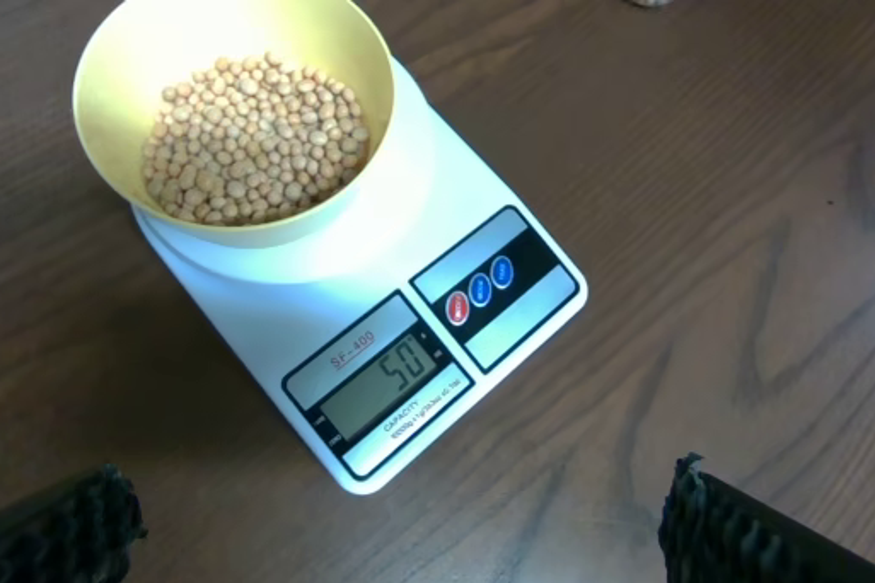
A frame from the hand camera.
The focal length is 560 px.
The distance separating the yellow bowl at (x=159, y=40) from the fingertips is nine inches.
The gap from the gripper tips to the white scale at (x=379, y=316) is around six inches.
